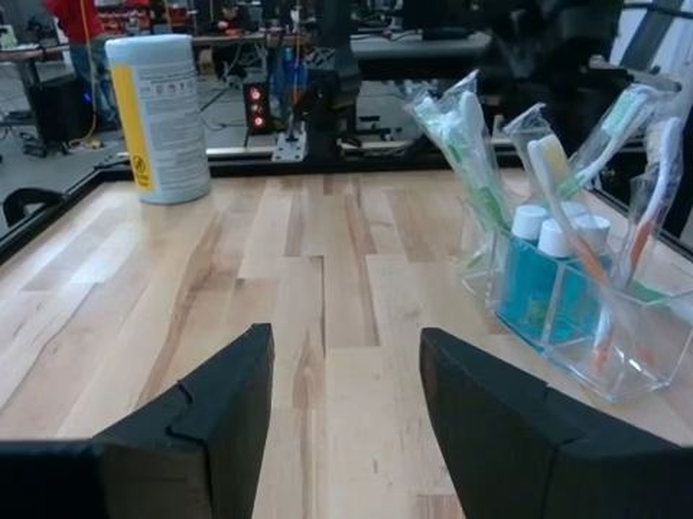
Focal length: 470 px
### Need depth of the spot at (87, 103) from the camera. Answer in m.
Roughly 3.290 meters

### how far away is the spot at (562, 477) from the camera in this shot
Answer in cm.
Roughly 5.9 centimeters

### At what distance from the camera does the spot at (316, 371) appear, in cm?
Roughly 35.6 centimeters

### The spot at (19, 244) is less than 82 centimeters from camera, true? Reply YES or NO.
YES

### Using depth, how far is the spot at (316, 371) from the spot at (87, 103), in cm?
Roughly 370.7 centimeters

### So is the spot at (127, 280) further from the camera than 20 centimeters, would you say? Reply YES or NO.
YES

